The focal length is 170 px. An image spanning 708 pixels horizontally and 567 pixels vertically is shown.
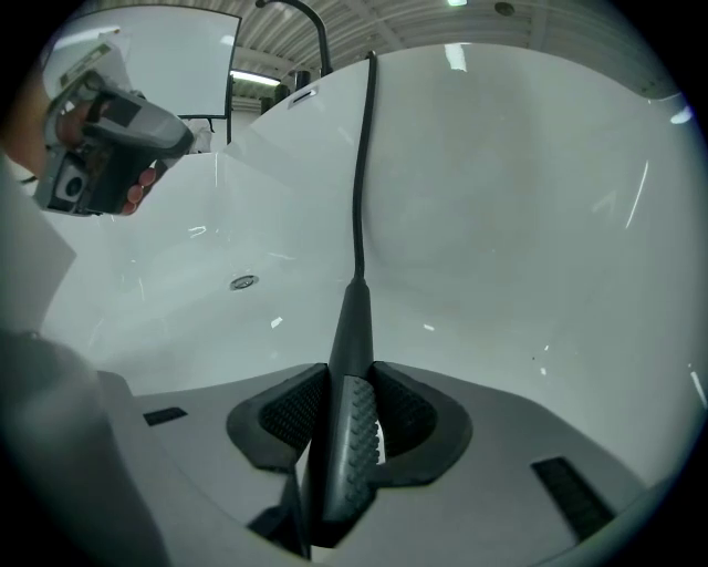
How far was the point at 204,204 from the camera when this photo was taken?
589mm

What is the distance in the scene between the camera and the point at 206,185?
0.58 m

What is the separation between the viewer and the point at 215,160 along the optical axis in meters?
0.56

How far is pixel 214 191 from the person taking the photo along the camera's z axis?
1.923 ft
